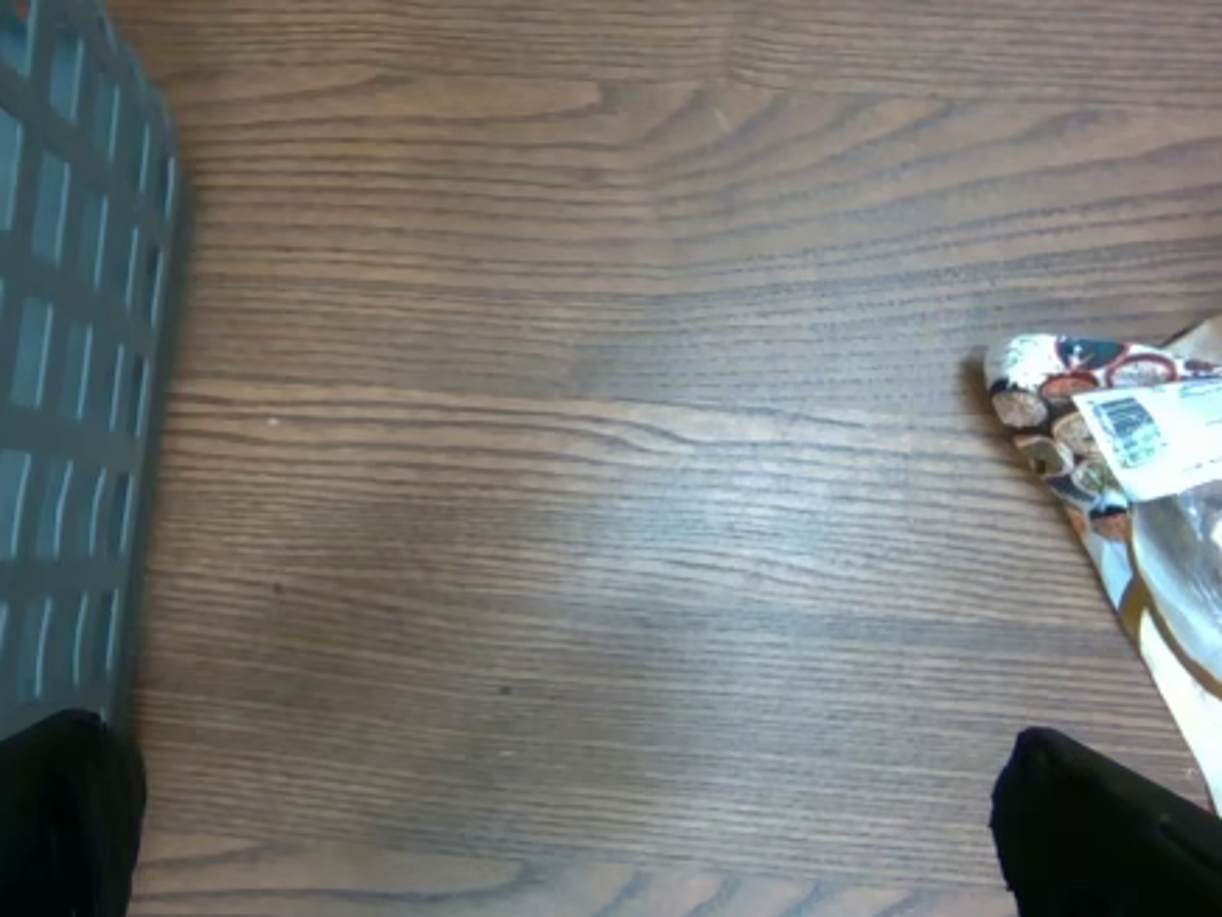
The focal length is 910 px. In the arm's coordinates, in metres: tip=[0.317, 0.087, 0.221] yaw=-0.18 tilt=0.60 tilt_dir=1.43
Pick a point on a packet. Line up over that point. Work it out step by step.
Packet: at (1212, 441)
Going straight down, the gripper lands at: (574, 631)
Offset right in the picture ≈ 0.221 m
Offset up in the picture ≈ 0.068 m
Picture right, in the arm's axes = (cos(yaw), sin(yaw)) = (cos(-0.18), sin(-0.18)) = (0.984, -0.179)
Picture up, in the arm's axes = (-sin(yaw), cos(yaw)) = (0.179, 0.984)
Move = offset right × picture right + offset up × picture up = 0.221 × (0.984, -0.179) + 0.068 × (0.179, 0.984) = (0.230, 0.027) m
Goal = tip + move = (0.317, 0.087) + (0.230, 0.027) = (0.547, 0.114) m
Length of the move = √(0.230² + 0.027²) = 0.232 m
Lined up to begin with (within 0.02 m)? 0.232 ≥ 0.02, so no
